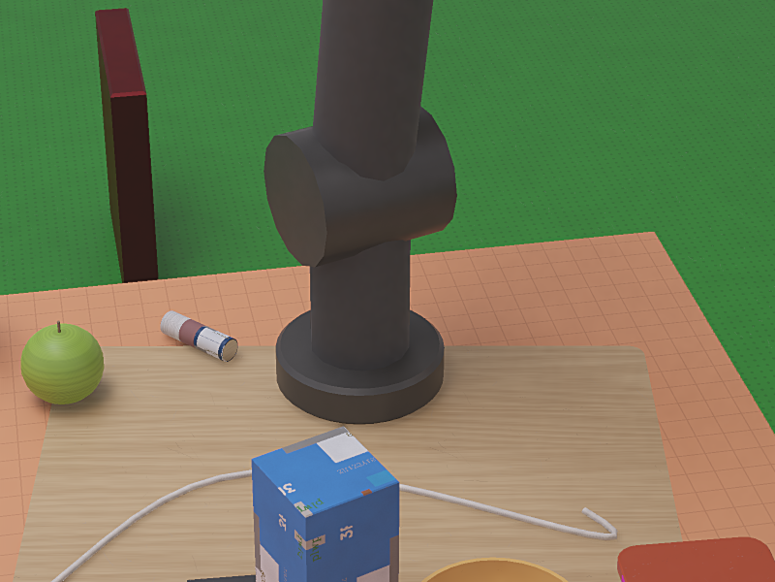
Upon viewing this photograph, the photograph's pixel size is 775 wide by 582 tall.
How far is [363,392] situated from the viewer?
1643 millimetres

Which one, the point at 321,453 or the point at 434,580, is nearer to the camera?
the point at 321,453

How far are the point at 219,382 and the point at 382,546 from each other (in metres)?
0.42

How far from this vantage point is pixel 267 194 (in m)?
1.64

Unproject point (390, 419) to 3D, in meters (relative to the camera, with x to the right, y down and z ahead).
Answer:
(0.003, 0.103, 1.661)

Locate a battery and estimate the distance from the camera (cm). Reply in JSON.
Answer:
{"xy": [199, 336], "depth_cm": 173.8}

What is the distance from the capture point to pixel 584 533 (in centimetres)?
154.1

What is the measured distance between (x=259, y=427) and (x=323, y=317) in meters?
0.10

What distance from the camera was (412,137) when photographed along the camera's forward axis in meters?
1.57

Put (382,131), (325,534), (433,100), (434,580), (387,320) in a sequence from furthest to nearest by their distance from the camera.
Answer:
(433,100)
(387,320)
(382,131)
(434,580)
(325,534)

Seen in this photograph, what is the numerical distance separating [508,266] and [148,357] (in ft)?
1.13

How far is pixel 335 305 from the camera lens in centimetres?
163.7

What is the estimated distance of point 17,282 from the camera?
312.0cm

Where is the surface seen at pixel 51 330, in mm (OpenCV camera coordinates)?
(-270, 32, 1665)

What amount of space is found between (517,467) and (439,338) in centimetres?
14.7

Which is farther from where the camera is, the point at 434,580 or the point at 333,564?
the point at 434,580

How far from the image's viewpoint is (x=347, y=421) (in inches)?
65.24

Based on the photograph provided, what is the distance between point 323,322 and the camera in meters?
1.66
